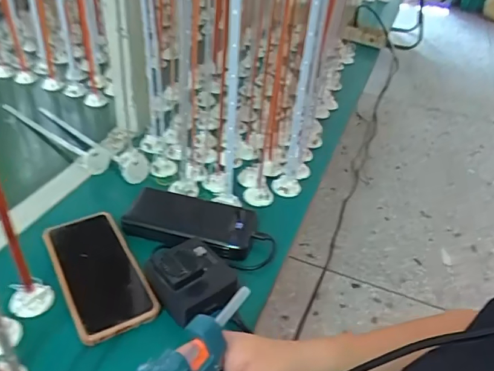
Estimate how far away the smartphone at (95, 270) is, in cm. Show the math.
Edges: (76, 219), (124, 331)
Real span parallel to the image plane ≈ 13.2 cm
Span in the image = √((124 − 76)² + (331 − 219)²) = 122 px
Focal length ≈ 440 px
Depth = focal length × real span / span in the image = 440 × 13.2 / 122 = 47.6 cm
